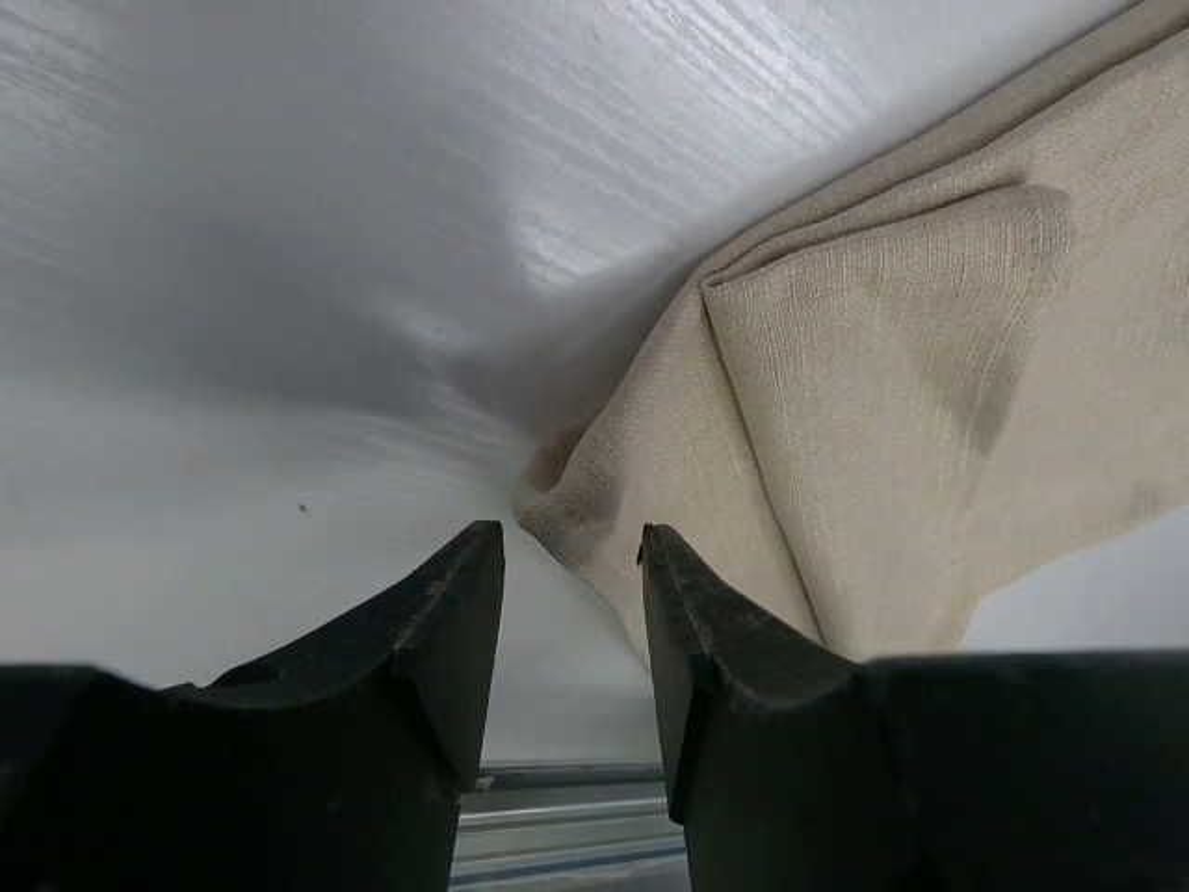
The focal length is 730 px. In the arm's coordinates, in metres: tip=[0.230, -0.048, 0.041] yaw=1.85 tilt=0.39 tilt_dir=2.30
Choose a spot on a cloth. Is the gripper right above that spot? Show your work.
Cloth: pixel (914, 391)
Spot straight below the gripper: (526, 437)
Offset right in the image ≈ 0.109 m
Offset up in the image ≈ -0.009 m (as if seen from straight overhead; perspective puts the point's pixel above the landing spot)
Image right, in the arm's axes = (cos(yaw), sin(yaw)) = (cos(1.85), sin(1.85)) = (-0.276, 0.961)
Image up, in the arm's axes = (-sin(yaw), cos(yaw)) = (-0.961, -0.276)
Move = offset right * image right + offset up * image up = 0.109 * (-0.276, 0.961) + (-0.009) * (-0.961, -0.276) = (-0.021, 0.107) m
Goal = tip + move = (0.230, -0.048) + (-0.021, 0.107) = (0.209, 0.059) m
Length of the move = sqrt((-0.021)^2 + 0.107^2) = 0.109 m
Lined up (within 0.02 m)? 0.109 >= 0.02, so no
